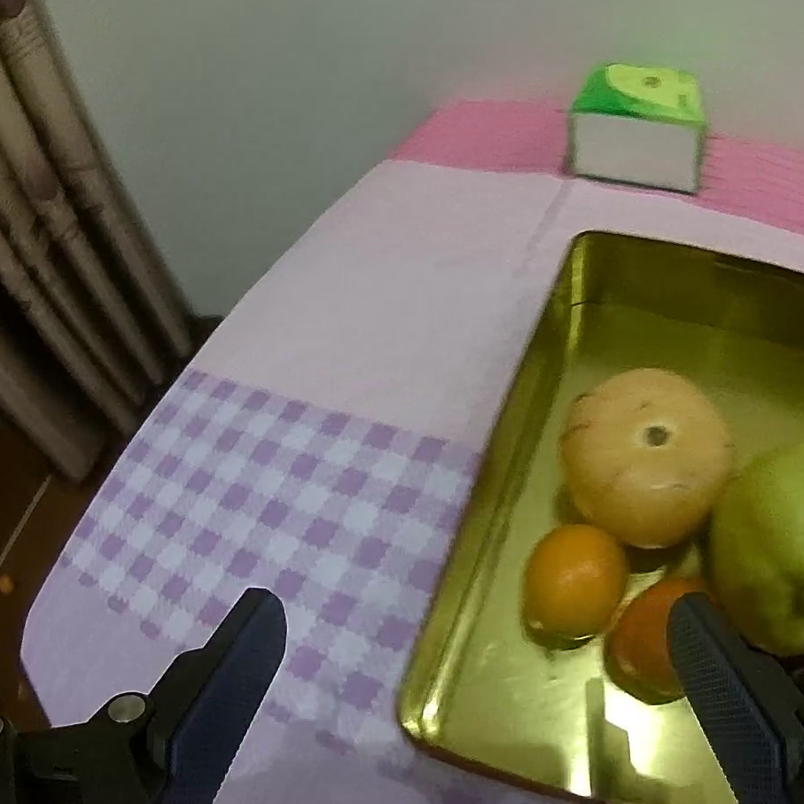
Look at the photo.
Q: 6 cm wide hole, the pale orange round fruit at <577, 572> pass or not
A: yep
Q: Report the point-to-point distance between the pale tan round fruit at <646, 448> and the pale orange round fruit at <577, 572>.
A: 5 cm
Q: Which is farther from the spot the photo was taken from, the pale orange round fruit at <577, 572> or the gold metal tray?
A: the gold metal tray
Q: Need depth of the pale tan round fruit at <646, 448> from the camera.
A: 18 cm
